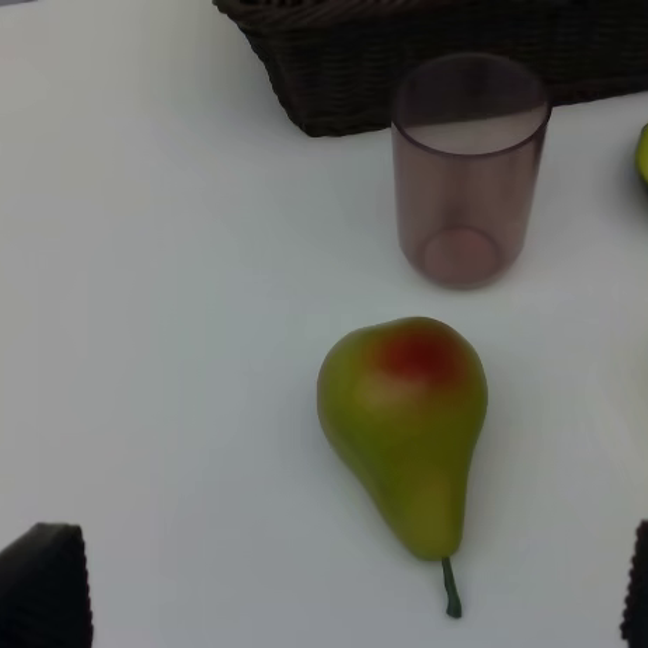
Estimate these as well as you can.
What size is the cup seen at x=470, y=167 along its longest edge? [inches] A rough figure will do.

4 in.

Can you estimate how far the cup seen at x=470, y=167 is from the pear seen at x=406, y=421? [inches] A rough figure will do.

4 in.

Before the grasp: does the cup seen at x=470, y=167 fit within a 2 in grip aperture? (yes/no)

No.

